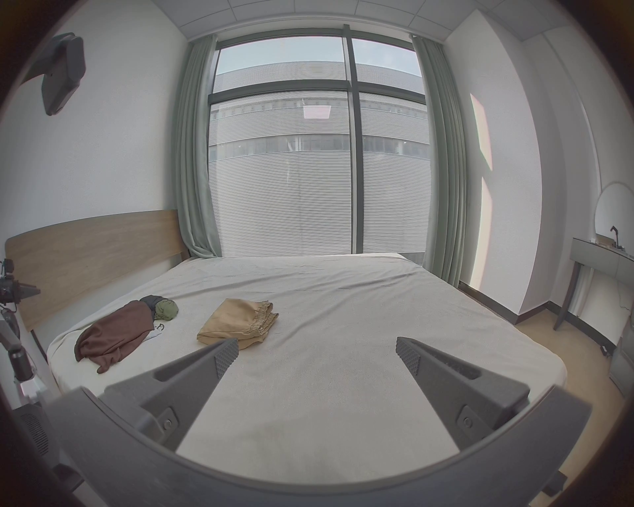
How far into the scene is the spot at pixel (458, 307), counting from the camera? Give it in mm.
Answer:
That's 585 mm.
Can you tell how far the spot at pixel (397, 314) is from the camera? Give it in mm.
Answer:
Roughly 604 mm.
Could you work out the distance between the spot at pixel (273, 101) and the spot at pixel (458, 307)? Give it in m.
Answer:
Estimated: 2.074 m.
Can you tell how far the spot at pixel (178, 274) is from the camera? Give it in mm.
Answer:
Roughly 1024 mm.
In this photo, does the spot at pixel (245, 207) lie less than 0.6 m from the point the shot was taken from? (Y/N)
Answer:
N
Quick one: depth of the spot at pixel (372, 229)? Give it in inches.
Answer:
The camera is 58.6 in from the spot at pixel (372, 229).
